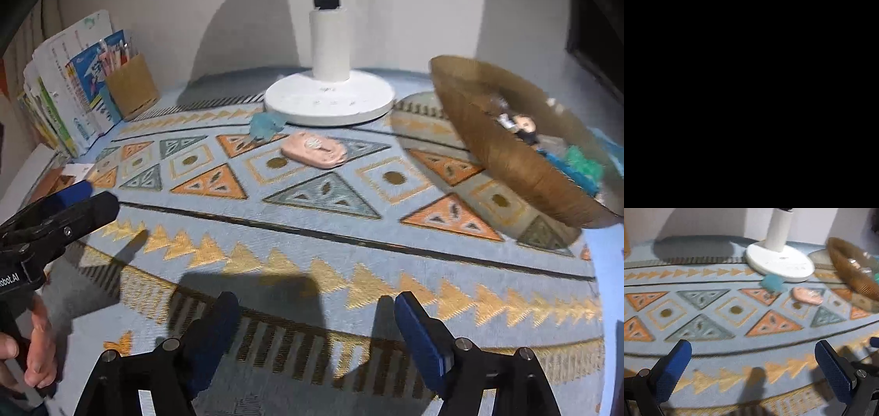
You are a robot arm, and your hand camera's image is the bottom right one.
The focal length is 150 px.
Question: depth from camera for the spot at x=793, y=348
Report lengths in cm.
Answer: Close to 18 centimeters.

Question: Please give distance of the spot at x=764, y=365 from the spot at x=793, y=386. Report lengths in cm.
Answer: Just about 4 centimeters.

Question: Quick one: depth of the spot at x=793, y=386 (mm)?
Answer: Maybe 148 millimeters.

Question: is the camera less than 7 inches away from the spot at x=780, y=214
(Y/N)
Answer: N

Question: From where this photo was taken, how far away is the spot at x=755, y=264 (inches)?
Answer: The spot at x=755, y=264 sits about 11 inches away.

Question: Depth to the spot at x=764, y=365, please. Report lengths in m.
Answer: The camera is 0.16 meters from the spot at x=764, y=365.

